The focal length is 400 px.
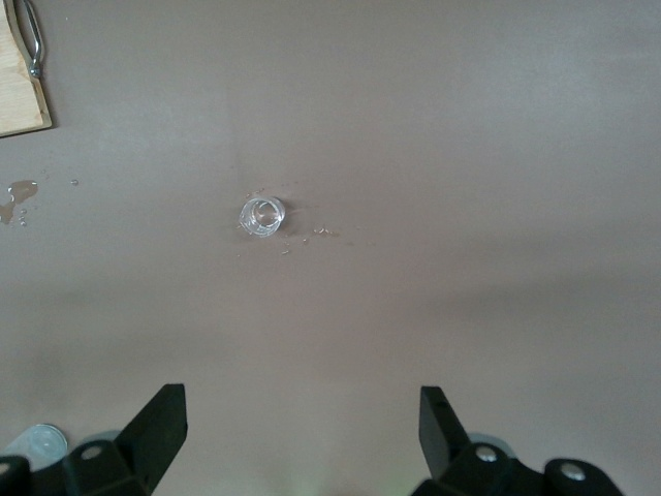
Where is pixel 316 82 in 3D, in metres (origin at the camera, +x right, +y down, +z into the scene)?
(-0.021, -0.215, 0.511)

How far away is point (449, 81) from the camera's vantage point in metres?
0.507

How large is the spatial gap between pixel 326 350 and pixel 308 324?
0.160ft

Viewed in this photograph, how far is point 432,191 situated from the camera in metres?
0.538

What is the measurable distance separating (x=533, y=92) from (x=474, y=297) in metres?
0.281

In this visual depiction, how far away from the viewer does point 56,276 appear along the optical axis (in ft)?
1.887

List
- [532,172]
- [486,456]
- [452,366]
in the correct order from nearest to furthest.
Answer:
[486,456] < [532,172] < [452,366]

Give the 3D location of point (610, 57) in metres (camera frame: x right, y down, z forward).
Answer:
(0.349, -0.242, 0.498)

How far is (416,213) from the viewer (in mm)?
545

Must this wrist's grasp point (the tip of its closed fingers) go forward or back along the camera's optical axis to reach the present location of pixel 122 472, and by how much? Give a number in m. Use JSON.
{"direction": "back", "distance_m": 0.070}

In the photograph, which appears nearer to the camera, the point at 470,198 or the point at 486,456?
the point at 486,456

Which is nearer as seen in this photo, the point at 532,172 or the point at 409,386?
the point at 532,172

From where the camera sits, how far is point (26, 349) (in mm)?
601

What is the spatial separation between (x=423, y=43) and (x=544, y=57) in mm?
154

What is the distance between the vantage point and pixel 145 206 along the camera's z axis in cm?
55.0

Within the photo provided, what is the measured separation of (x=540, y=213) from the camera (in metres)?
0.541

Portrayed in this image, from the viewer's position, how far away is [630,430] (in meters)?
0.610

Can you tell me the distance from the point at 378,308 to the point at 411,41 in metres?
0.355

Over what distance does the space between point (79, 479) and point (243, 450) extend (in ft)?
1.986

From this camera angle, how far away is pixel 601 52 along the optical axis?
496mm

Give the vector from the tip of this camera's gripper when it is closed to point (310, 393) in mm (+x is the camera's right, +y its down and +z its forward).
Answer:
(-24, 158, 443)

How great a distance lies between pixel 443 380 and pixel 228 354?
0.324 metres

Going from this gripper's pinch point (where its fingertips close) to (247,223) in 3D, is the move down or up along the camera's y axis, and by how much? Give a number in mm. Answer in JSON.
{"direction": "up", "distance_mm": 96}

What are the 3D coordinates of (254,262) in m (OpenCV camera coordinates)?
(-0.111, 0.019, 0.564)

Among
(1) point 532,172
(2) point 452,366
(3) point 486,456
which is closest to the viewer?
(3) point 486,456

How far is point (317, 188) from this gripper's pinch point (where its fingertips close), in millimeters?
403

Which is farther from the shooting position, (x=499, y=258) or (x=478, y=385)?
(x=478, y=385)
